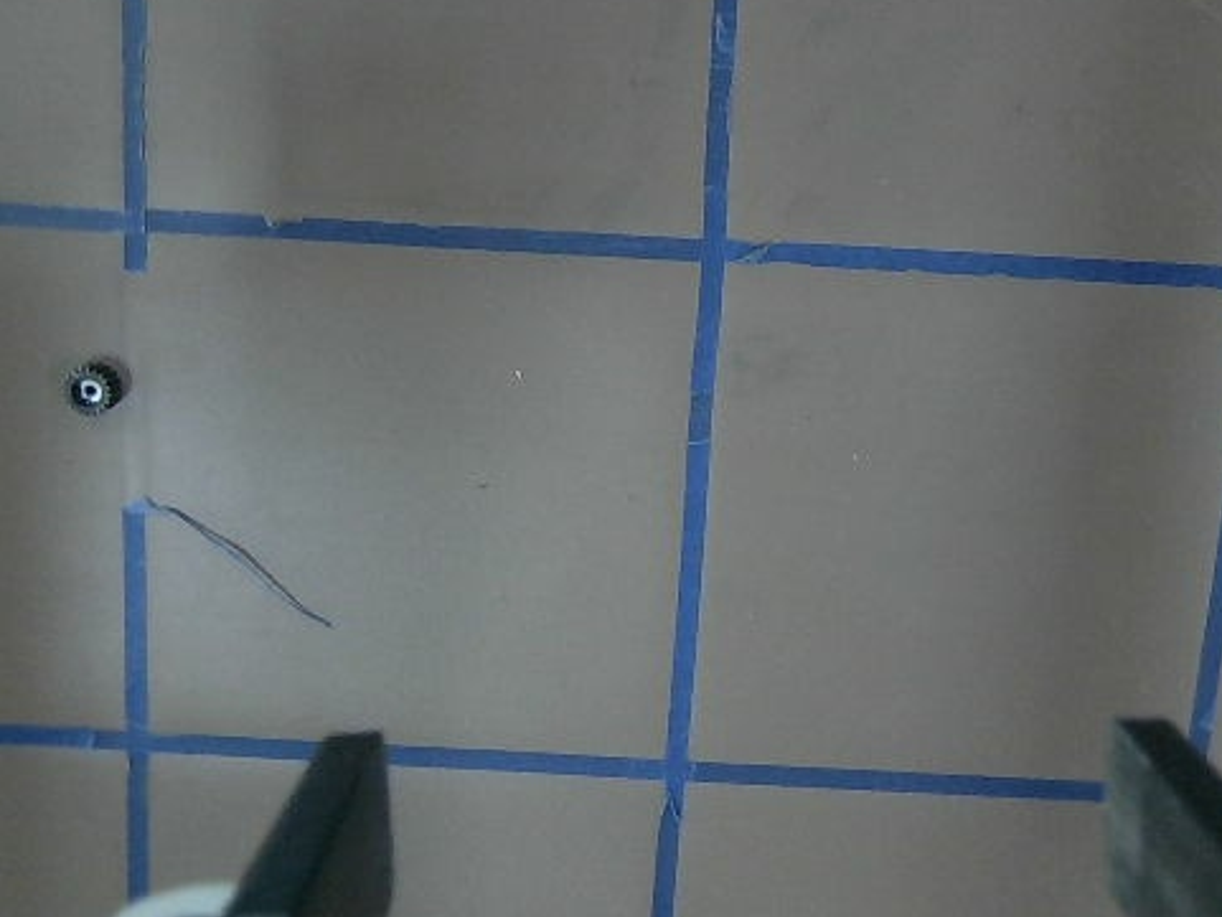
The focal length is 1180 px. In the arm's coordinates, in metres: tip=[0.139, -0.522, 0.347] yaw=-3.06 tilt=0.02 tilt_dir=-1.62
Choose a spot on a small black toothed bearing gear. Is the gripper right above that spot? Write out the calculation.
Small black toothed bearing gear: at (97, 384)
Going straight down, the gripper lands at: (681, 386)
Error right in the image ≈ -0.249 m
Error up in the image ≈ 0.007 m
Image right, in the arm's axes = (cos(yaw), sin(yaw)) = (cos(-3.06), sin(-3.06)) = (-0.997, -0.082)
Image up, in the arm's axes = (-sin(yaw), cos(yaw)) = (0.082, -0.997)
Move = error right × image right + error up × image up = -0.249 × (-0.997, -0.082) + 0.007 × (0.082, -0.997) = (0.249, 0.013) m
Target = tip + move = (0.139, -0.522) + (0.249, 0.013) = (0.388, -0.509) m
Distance to move = √(0.249² + 0.013²) = 0.249 m
Lined up (within 0.02 m)? 0.249 ≥ 0.02, so no
